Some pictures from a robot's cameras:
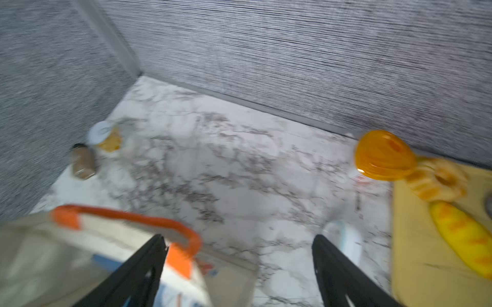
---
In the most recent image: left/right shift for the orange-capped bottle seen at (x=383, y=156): 26.7 cm to the right
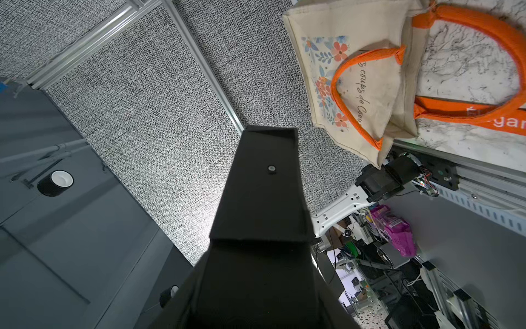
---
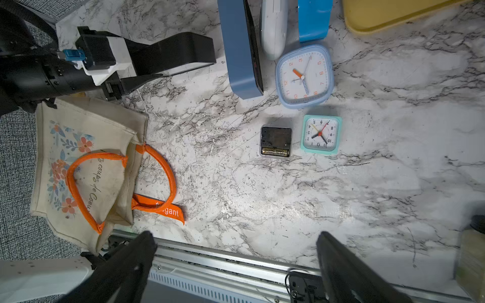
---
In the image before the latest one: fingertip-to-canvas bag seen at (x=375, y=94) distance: 42.1 cm
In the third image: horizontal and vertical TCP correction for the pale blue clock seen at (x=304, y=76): 11.8 cm to the right; 5.9 cm up
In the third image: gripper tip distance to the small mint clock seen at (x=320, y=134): 26.1 cm
